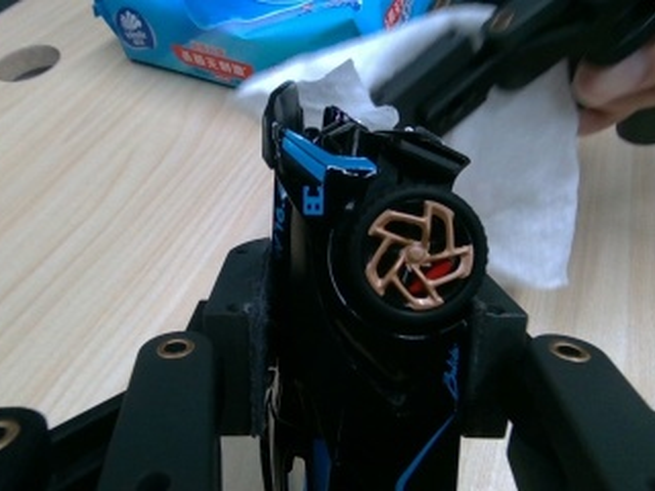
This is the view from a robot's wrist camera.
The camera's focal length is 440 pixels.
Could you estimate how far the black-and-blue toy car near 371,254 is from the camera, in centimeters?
7.3 centimeters

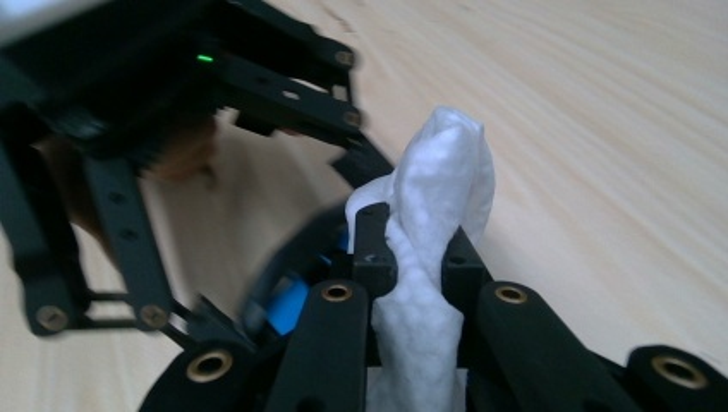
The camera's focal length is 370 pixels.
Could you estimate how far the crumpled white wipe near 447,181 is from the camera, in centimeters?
8.7 centimeters

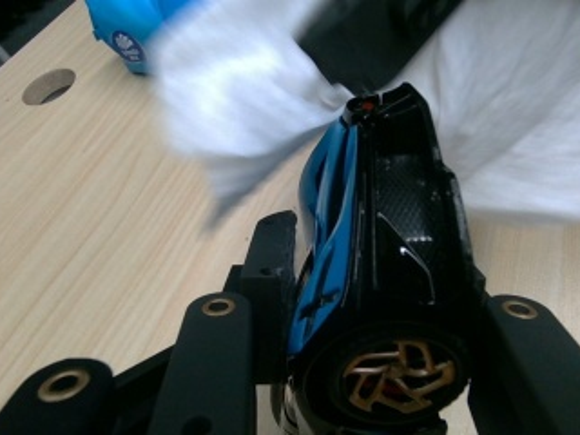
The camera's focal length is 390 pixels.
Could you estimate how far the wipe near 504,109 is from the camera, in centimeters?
10.7 centimeters

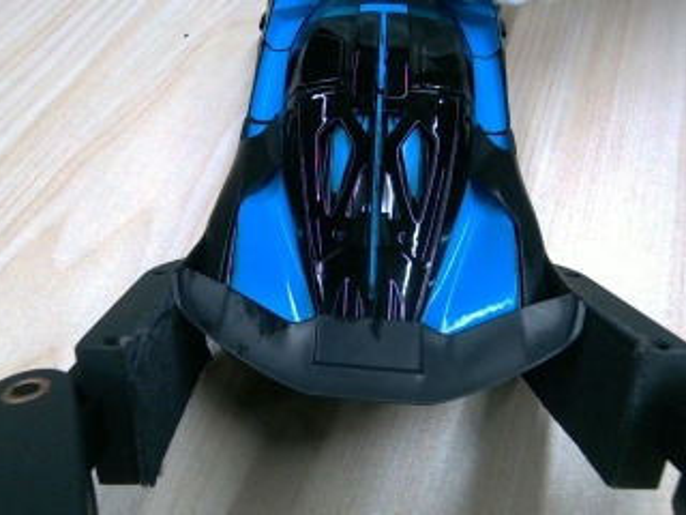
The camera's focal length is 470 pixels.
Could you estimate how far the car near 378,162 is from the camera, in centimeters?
8.2 centimeters

